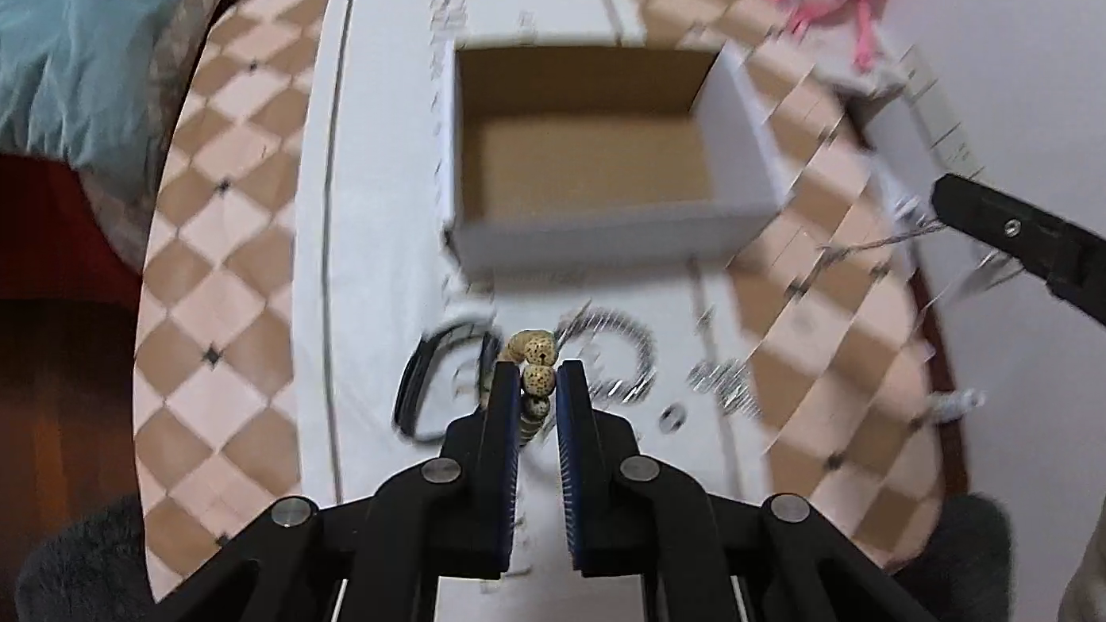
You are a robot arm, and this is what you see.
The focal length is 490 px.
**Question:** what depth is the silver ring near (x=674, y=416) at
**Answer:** 260 mm.

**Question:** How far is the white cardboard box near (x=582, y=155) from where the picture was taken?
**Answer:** 319 mm.

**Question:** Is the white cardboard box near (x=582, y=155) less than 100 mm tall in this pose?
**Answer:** Yes.

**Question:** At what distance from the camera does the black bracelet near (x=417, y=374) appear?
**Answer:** 250 mm.

